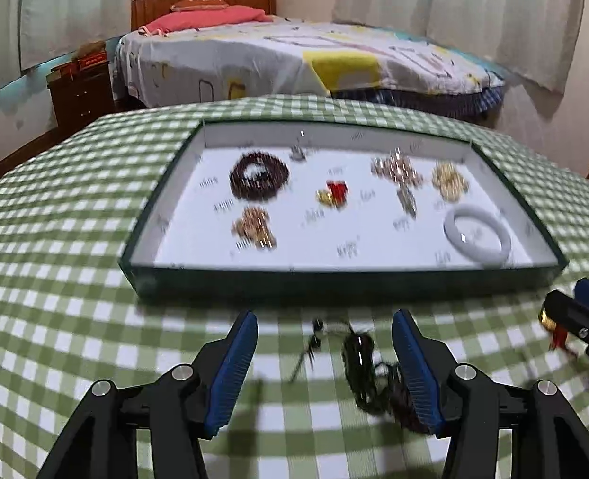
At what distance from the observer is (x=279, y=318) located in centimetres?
16.8

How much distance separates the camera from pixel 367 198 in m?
0.25

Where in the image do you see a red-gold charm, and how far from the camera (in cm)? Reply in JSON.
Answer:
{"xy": [333, 191], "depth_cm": 24.3}

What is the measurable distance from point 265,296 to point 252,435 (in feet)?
0.26

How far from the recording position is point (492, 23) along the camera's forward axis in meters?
0.95

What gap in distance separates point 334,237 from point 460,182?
164 mm

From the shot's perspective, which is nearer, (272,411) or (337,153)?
(272,411)

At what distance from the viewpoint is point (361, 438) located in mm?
118

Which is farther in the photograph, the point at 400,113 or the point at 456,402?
the point at 400,113

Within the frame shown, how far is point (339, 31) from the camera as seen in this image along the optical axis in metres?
1.10

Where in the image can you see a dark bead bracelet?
(259, 176)

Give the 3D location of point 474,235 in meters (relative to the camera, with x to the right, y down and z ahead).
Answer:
(0.159, -0.004, 0.224)

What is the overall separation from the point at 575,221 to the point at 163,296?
1.578 ft

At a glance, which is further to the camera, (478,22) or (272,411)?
(478,22)

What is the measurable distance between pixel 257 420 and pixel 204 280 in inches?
3.12

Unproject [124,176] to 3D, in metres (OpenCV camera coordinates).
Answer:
(-0.188, -0.068, 0.275)

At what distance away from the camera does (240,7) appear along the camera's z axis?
165.2 centimetres

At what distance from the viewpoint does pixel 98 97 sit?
1462 millimetres

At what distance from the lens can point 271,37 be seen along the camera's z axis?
2.273 feet
